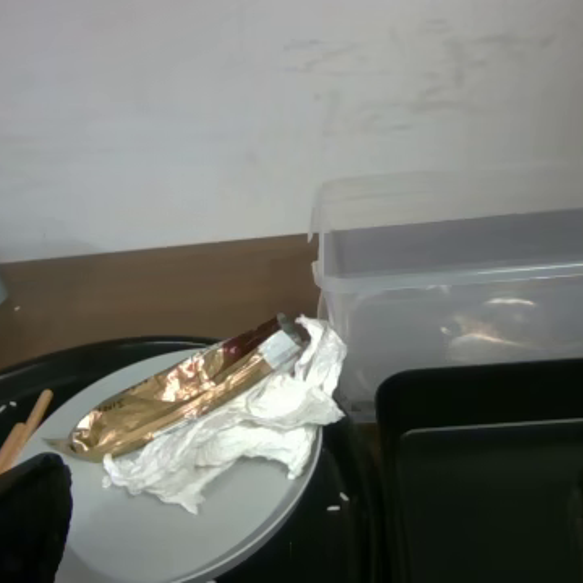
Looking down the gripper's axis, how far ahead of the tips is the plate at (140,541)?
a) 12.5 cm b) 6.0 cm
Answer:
a
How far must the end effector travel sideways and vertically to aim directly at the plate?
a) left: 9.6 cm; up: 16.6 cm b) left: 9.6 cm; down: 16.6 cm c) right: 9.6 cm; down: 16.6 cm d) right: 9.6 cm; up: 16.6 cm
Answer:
b
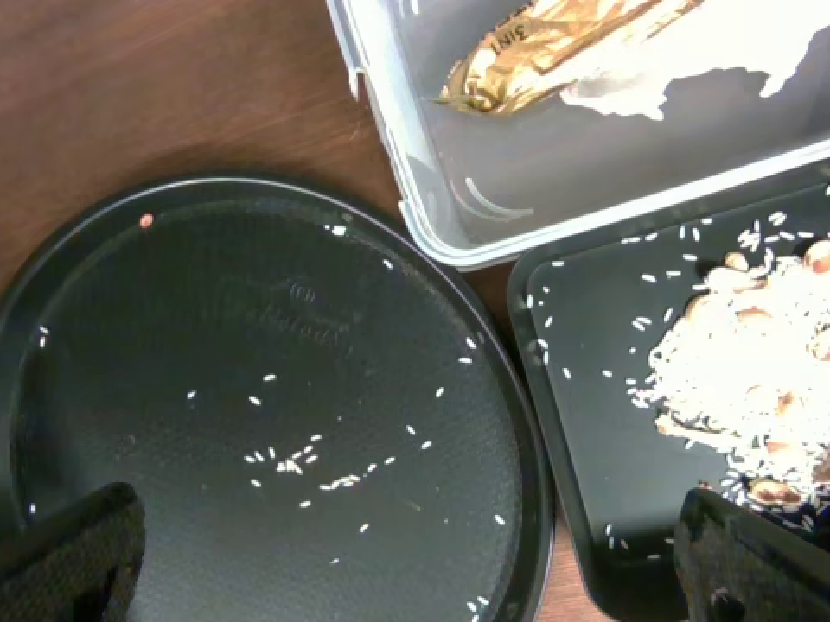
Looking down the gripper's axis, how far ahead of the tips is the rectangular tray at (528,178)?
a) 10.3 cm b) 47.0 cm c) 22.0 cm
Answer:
c
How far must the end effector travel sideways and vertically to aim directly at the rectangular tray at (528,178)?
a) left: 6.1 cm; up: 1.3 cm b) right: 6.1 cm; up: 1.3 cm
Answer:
b
